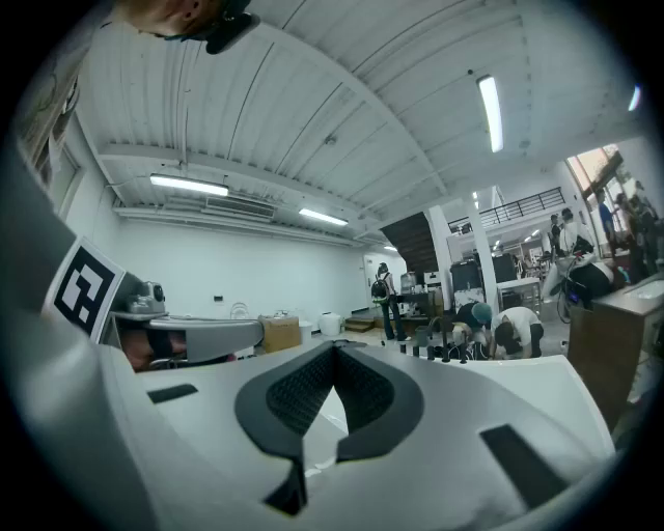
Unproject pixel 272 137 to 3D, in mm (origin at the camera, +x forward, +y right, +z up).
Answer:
(1505, -726, 1494)

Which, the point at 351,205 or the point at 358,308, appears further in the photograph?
the point at 358,308

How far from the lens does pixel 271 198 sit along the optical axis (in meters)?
2.71

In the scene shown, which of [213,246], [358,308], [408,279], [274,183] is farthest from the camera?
[358,308]

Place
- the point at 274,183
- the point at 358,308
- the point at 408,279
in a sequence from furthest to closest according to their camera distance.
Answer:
the point at 358,308
the point at 408,279
the point at 274,183

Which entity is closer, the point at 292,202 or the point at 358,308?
the point at 292,202

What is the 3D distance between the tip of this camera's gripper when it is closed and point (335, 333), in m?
3.83

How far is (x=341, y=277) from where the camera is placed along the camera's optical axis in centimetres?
474.1

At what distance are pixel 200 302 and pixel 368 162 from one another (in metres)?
3.78

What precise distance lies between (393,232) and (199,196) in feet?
15.28

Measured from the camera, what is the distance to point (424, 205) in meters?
2.99

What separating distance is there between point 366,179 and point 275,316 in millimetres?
3065

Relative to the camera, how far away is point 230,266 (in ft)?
9.50

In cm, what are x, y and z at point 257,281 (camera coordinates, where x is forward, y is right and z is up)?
(318.9, -163.3, -40.9)

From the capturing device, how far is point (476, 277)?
95.12 inches

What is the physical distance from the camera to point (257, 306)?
120.76 inches

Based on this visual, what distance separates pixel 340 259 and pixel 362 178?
2.78 meters

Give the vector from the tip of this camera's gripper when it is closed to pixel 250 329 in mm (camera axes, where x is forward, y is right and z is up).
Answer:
(35, -77, -15)

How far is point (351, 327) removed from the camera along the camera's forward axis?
3773 millimetres

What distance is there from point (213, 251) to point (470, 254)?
982.8cm

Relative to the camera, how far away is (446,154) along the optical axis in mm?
1809

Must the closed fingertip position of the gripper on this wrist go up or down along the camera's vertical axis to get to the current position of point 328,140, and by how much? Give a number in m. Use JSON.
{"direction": "up", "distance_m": 1.551}

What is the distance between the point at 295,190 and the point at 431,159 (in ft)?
7.26

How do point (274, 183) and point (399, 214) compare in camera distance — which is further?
point (399, 214)

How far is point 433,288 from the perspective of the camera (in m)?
3.44

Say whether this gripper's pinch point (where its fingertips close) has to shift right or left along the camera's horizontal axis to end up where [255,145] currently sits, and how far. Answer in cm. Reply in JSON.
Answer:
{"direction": "left", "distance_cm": 96.2}

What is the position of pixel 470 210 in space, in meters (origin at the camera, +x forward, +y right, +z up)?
(2.304, 2.570, 0.989)
